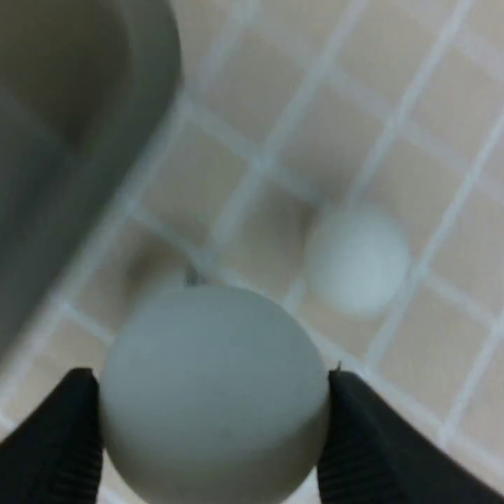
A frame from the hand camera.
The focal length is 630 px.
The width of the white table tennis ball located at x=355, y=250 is 4.4 centimeters.
